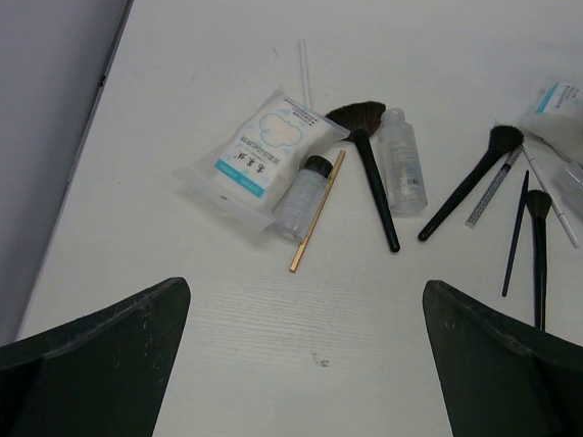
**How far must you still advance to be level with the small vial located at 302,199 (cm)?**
20.5 cm.

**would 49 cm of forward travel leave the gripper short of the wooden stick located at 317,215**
No.

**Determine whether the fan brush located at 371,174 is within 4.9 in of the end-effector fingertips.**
No.

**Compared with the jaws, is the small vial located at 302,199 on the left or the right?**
Left.

